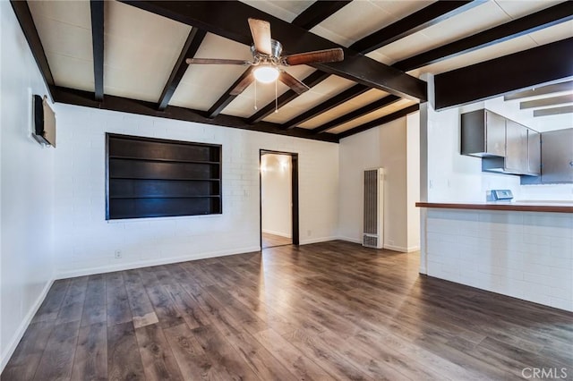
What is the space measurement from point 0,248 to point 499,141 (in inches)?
241

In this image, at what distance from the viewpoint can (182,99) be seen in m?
4.28

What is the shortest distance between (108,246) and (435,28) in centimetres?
499

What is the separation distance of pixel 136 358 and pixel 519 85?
4.61 m

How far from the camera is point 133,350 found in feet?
6.67

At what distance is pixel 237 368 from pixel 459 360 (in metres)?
1.53

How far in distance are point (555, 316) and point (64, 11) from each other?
16.9 feet

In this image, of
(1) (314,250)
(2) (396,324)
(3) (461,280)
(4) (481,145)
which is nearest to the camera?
(2) (396,324)

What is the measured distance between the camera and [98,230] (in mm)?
3928

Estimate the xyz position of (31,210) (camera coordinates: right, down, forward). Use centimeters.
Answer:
(-247, 20, 262)

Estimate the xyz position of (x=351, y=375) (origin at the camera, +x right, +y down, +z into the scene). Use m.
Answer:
(0.42, 1.19, 1.73)

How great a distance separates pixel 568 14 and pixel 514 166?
3.29m

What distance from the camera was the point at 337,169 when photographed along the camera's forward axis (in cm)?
666

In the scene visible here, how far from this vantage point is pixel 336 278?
3678 millimetres

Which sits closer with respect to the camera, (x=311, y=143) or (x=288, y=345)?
(x=288, y=345)

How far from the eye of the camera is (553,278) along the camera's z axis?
2.71 meters

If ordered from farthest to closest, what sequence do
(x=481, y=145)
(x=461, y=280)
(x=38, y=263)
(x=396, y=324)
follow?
(x=481, y=145) → (x=461, y=280) → (x=38, y=263) → (x=396, y=324)

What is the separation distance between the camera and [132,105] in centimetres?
414

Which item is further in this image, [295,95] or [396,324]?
[295,95]

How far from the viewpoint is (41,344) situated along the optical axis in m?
2.11

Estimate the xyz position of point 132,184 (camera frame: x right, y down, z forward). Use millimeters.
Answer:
(-2429, -92, 4277)

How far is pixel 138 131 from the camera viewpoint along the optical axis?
14.0ft

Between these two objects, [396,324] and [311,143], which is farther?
[311,143]
